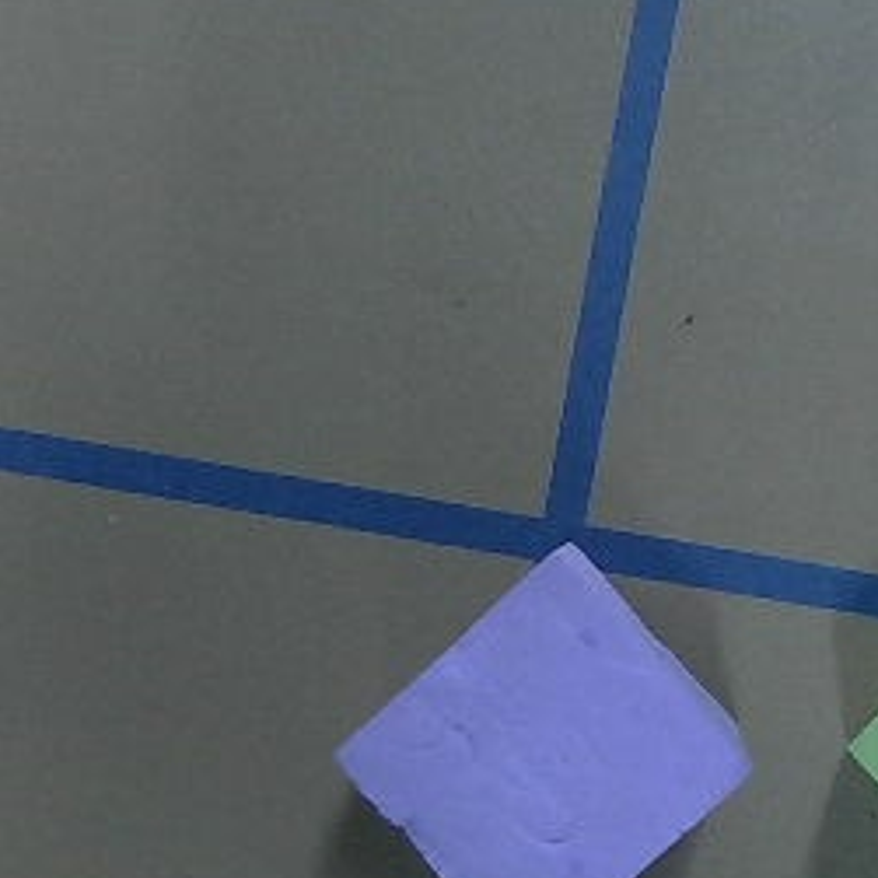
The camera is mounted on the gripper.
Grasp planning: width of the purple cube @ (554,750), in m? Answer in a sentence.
Measured across, the purple cube @ (554,750) comes to 0.061 m.
